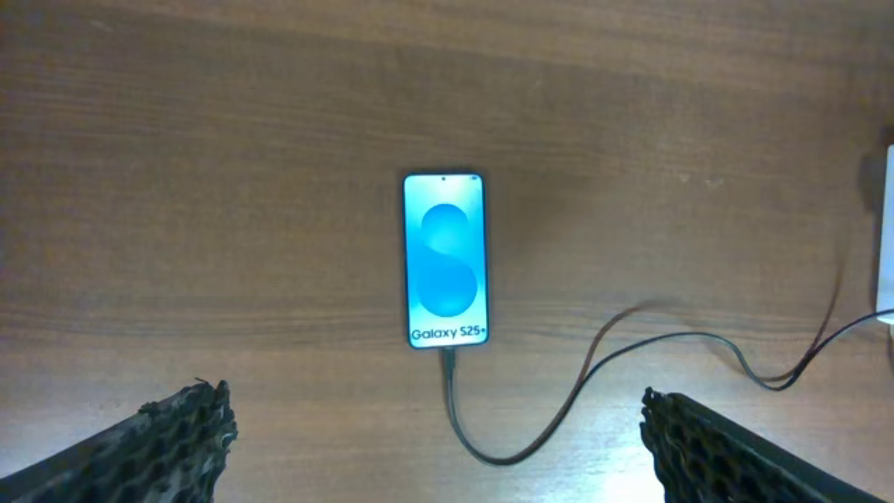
**Question:** how far do I still have to push forward to be even with the phone at x=444, y=229
**Answer:** 31.1 cm forward.

